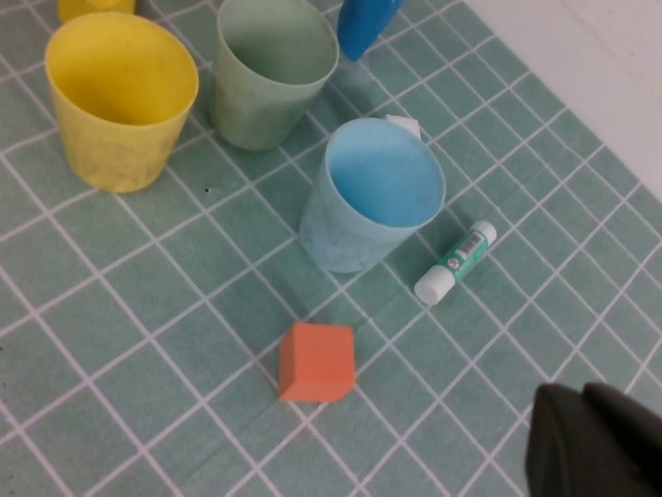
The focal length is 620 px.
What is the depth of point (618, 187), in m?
0.568
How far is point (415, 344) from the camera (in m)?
0.422
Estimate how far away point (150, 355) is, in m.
0.358
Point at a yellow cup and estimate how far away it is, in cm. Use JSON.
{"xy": [119, 98], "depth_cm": 39.3}
